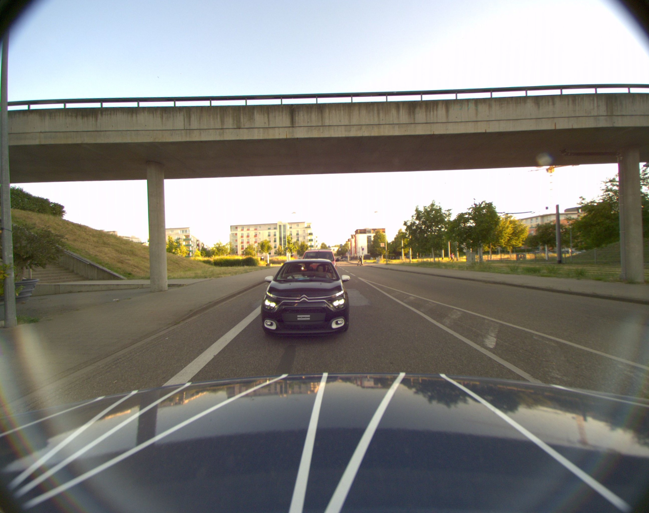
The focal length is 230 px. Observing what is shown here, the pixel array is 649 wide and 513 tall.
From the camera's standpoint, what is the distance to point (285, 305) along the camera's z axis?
3986mm

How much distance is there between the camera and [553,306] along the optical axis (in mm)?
7022

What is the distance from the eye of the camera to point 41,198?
1909cm

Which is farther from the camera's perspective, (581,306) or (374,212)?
(374,212)

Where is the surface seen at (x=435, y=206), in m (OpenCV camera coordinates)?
(13.71, -6.62, 28.55)

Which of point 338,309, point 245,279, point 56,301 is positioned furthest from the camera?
point 245,279

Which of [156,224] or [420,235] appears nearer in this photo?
[156,224]

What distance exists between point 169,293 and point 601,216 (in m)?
35.5

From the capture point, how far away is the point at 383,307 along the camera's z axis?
23.5 ft

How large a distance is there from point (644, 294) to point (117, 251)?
31.4m

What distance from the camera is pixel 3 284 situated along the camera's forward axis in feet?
15.8

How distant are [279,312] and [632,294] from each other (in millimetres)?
12396

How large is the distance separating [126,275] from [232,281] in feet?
25.8

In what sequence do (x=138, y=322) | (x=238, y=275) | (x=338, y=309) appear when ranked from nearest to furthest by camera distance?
(x=338, y=309) → (x=138, y=322) → (x=238, y=275)

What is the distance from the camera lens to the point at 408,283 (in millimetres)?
12911

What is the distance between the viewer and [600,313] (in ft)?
20.2

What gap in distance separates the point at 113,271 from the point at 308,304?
17.9m

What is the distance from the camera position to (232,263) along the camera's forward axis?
114ft

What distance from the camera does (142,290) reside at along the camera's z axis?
1126cm

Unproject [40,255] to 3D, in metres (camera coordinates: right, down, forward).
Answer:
(-11.14, -0.13, 8.91)

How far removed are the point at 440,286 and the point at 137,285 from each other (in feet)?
53.3

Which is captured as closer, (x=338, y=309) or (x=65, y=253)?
(x=338, y=309)

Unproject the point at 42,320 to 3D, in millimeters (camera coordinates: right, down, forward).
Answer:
(-7463, 1621, 6003)
